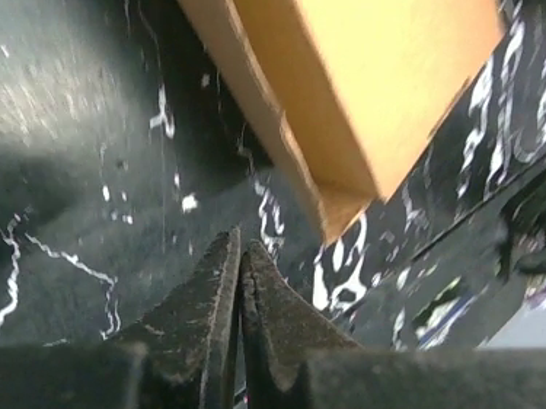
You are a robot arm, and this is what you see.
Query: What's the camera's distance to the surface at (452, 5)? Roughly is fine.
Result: 19 centimetres
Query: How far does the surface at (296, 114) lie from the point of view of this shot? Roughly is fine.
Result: 18 centimetres
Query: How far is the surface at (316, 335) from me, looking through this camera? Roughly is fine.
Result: 8 centimetres
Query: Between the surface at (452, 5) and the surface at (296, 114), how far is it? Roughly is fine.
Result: 7 centimetres
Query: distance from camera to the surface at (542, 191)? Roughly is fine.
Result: 44 centimetres
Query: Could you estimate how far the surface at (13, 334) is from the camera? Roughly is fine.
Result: 17 centimetres
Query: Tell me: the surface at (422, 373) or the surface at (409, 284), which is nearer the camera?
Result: The surface at (422, 373)
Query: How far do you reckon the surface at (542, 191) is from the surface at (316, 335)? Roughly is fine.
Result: 41 centimetres
